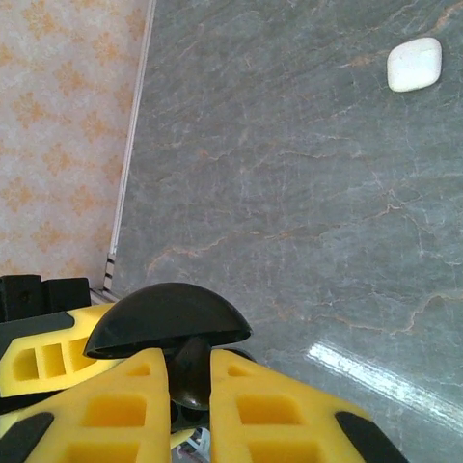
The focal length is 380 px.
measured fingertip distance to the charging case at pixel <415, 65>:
385 mm.
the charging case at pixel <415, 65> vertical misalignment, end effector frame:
Up by 57 mm.
